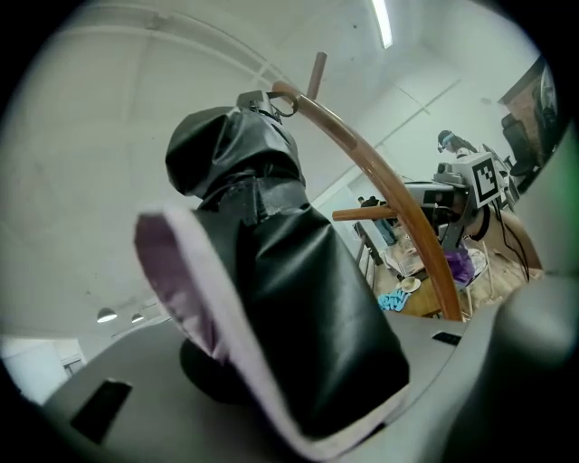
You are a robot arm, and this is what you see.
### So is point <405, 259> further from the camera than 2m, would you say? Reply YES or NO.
NO.

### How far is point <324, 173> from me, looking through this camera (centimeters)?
Its depth is about 257.9cm.

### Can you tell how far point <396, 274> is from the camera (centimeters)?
I'd estimate 103.2cm.

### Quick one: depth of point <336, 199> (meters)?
About 4.366m from the camera.

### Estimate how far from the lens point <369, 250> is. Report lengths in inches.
81.2in from the camera.

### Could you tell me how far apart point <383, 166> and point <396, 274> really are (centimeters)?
It's about 132.8cm.

